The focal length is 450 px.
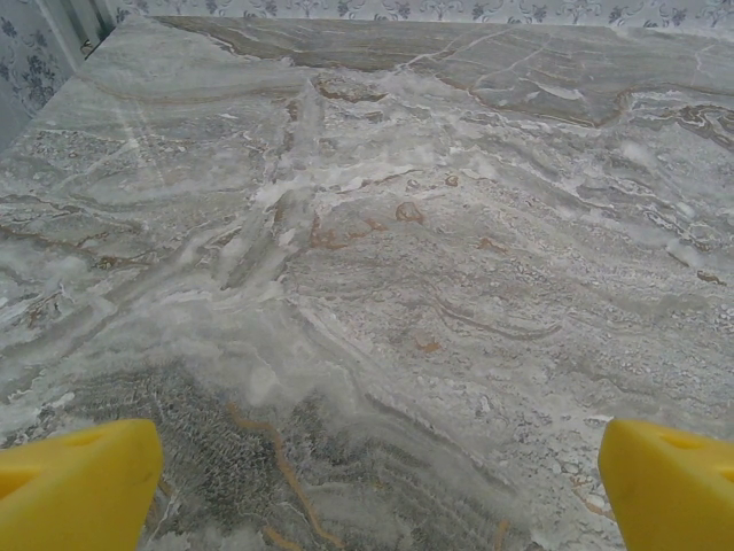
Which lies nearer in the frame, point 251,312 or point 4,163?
point 251,312

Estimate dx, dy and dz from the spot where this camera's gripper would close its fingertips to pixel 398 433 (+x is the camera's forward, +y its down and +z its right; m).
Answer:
(0.065, 0.020, 0.008)

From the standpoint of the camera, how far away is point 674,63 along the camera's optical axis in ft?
1.046

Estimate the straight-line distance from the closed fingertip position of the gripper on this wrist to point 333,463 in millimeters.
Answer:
67

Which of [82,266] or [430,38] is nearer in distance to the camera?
[82,266]

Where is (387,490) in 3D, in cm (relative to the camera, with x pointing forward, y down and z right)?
(14.6, 7.0, 0.5)

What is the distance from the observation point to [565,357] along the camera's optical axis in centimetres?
17.6

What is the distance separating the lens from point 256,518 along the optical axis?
5.56 inches

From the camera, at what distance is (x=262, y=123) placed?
0.899 feet

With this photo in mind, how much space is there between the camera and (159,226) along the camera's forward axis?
8.67 inches

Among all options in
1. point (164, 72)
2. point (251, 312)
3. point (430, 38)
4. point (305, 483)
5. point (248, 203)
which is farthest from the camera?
point (430, 38)

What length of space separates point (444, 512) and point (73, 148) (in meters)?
0.274

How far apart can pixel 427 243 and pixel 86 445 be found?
16.1 cm

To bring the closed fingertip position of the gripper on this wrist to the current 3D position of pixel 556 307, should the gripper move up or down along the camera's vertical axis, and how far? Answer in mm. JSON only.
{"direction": "up", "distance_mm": 22}

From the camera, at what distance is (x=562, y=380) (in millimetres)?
170

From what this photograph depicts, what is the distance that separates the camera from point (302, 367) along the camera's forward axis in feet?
0.568

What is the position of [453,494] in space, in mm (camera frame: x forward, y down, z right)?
(146, 71, 26)

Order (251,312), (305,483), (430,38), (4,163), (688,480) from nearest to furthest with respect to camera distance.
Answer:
(688,480), (305,483), (251,312), (4,163), (430,38)

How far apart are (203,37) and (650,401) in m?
0.378

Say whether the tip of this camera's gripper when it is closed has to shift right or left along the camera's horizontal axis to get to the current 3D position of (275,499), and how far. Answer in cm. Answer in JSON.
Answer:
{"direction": "left", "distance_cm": 3.3}

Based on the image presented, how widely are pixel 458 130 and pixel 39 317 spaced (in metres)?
0.233

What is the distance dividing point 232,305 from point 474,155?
155mm

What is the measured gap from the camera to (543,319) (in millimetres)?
186

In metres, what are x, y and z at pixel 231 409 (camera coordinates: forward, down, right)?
(0.163, 0.048, -0.051)

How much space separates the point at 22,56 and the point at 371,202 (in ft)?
1.071

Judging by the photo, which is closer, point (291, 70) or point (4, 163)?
point (4, 163)

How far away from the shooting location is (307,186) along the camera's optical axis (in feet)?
0.781
